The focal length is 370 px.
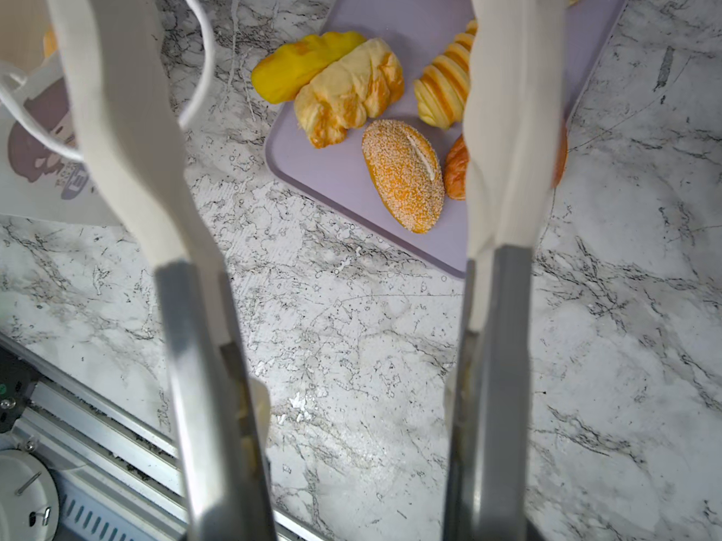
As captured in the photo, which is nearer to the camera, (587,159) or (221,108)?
(587,159)

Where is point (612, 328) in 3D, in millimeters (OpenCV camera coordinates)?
(249, 53, 360)

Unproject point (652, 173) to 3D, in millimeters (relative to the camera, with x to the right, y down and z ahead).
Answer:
(293, -92, 361)

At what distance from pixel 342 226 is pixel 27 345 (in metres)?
0.38

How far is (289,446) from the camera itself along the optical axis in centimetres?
38.5

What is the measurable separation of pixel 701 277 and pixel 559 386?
17.0 cm

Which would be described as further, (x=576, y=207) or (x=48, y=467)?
(x=48, y=467)

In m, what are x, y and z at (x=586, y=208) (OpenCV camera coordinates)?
(0.229, -0.059, 0.365)

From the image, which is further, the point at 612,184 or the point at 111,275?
the point at 111,275

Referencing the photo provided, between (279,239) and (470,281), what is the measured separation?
34.6 centimetres

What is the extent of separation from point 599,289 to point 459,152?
0.625 feet

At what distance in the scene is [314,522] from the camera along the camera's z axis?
380 millimetres

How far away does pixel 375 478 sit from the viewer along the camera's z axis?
0.38 m

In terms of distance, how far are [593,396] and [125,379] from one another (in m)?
0.49

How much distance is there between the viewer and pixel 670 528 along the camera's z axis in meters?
0.35

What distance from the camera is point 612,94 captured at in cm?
36.6

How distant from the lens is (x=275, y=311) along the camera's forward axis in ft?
1.28

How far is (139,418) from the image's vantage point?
0.40 meters

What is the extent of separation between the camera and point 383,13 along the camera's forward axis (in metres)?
0.38

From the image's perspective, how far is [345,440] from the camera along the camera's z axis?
1.247 feet

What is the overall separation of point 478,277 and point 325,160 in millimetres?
347
